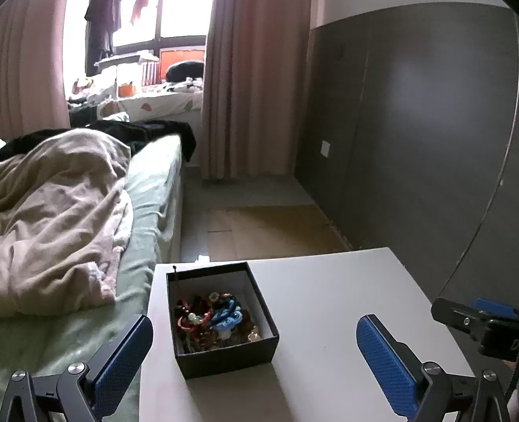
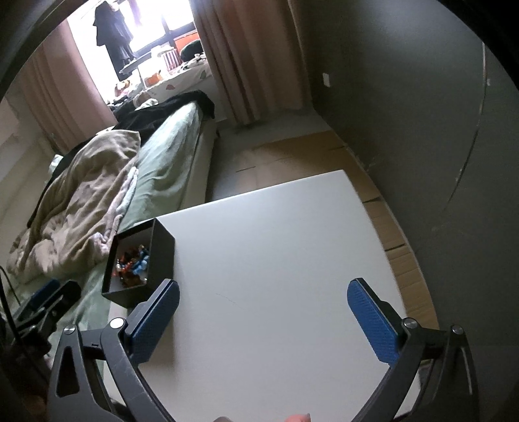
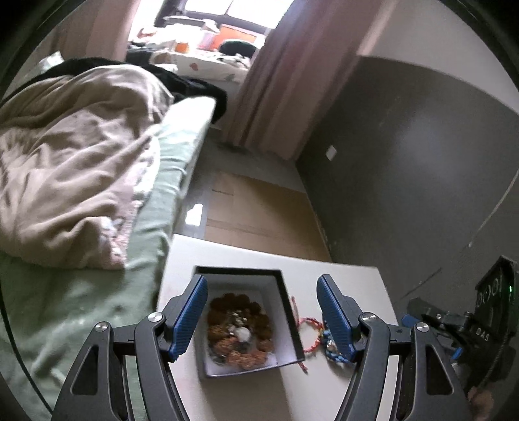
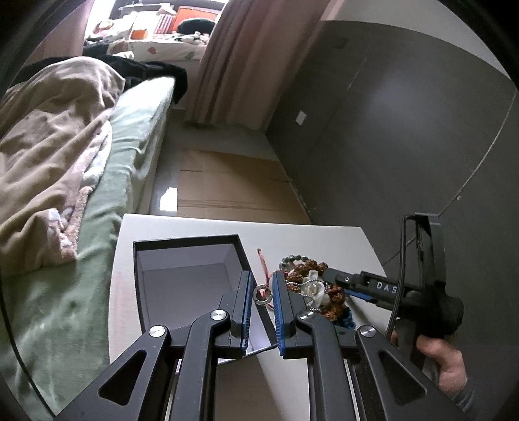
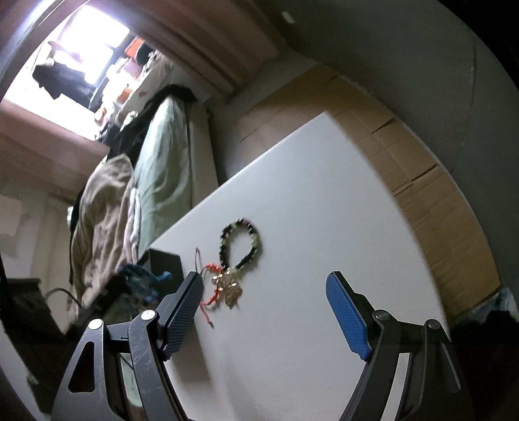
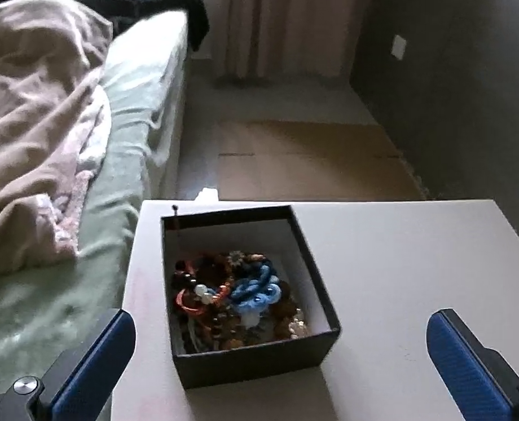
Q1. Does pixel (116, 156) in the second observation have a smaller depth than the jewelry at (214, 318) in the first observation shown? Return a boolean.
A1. False

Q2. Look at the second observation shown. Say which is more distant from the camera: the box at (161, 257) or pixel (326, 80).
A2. Pixel (326, 80).

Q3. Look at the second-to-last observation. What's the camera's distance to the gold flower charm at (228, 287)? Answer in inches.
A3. Roughly 9.2 inches.

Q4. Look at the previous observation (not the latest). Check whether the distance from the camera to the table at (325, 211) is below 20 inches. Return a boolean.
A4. True

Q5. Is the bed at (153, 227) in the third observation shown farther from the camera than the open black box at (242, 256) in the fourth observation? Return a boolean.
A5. True

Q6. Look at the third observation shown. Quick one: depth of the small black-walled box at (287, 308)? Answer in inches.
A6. Roughly 8.4 inches.

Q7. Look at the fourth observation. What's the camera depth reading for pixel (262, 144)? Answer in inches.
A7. Roughly 58.3 inches.

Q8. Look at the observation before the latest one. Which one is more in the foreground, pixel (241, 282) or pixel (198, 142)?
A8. Pixel (241, 282).

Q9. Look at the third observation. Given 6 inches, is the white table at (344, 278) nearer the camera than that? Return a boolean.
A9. False

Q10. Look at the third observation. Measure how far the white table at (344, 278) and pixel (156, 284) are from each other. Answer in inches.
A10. Roughly 12.8 inches.

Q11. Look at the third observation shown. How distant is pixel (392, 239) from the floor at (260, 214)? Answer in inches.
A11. Roughly 27.4 inches.

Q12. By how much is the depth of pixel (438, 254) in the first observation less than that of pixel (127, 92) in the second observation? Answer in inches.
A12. 35.5 inches.

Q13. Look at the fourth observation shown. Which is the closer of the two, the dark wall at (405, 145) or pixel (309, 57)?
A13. The dark wall at (405, 145).

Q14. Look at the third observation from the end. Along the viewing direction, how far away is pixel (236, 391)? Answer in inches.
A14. Roughly 5.7 inches.

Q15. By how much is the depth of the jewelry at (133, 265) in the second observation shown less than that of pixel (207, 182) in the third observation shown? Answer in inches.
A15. 33.9 inches.

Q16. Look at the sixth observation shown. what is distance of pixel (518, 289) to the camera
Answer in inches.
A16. Roughly 11.4 inches.

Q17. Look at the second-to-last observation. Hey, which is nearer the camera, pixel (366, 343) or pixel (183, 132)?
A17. Pixel (366, 343).

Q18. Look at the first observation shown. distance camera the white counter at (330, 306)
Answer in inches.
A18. Roughly 12.4 inches.

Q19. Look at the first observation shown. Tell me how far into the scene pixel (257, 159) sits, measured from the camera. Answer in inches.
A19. Roughly 67.3 inches.

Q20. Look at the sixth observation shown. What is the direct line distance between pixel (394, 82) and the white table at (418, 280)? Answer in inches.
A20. Roughly 46.6 inches.

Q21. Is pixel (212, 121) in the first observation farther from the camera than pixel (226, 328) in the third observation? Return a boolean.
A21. True

